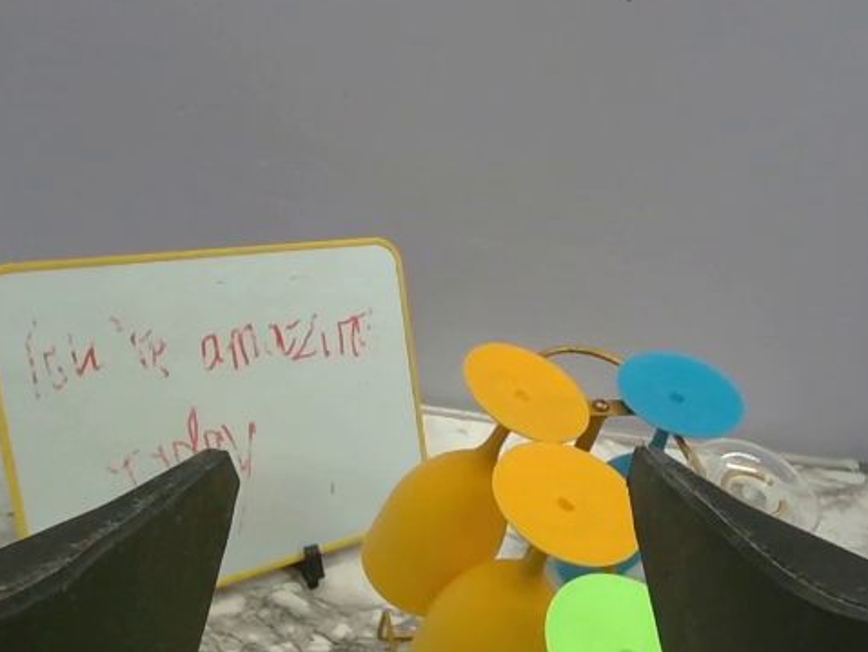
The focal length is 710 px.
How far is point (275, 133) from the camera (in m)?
0.658
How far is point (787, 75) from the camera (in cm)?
66.4
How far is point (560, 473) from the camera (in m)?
0.348
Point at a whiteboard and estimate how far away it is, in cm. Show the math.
Location: (267, 355)
Opposite edges: (0, 432), (417, 402)
Size in pixels = √((417 − 0)² + (432 − 402)²) = 418 px
Actual size ≈ 34.5 cm
Distance from the camera = focal length × actual size / size in pixels = 710 × 34.5 / 418 = 58.6 cm
